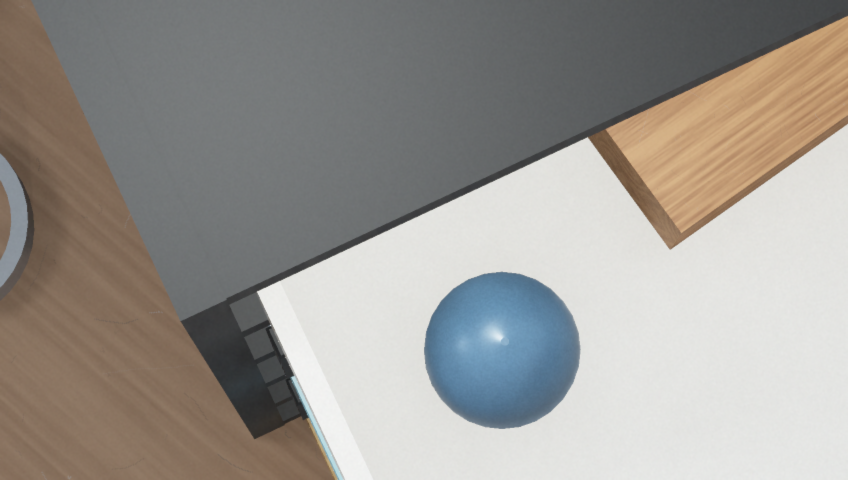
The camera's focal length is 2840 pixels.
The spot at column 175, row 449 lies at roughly 133cm from the camera.
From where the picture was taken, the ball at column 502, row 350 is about 91cm away.
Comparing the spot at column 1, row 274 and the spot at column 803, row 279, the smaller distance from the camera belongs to the spot at column 803, row 279.
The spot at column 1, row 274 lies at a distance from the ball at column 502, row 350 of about 47cm.
